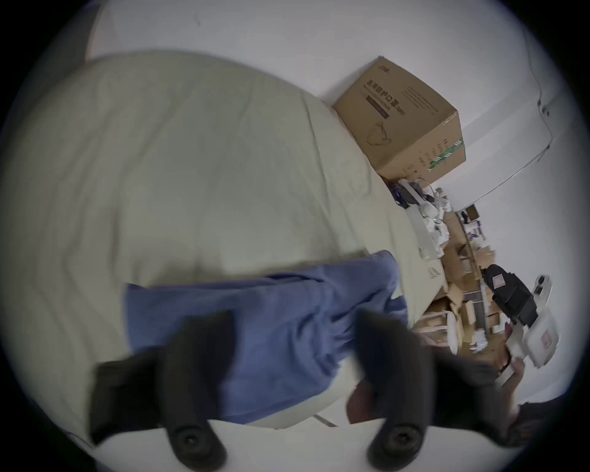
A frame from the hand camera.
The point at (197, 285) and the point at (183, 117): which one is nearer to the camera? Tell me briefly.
That would be the point at (197, 285).
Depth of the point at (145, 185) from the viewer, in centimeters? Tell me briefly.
Roughly 16.7 cm.
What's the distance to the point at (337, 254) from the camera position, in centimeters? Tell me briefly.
31.2 cm.
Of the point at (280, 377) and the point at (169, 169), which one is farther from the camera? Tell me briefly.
I think the point at (169, 169).
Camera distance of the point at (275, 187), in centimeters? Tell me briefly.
Roughly 29.4 cm from the viewpoint.
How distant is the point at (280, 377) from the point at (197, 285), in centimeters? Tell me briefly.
approx 14.1 cm
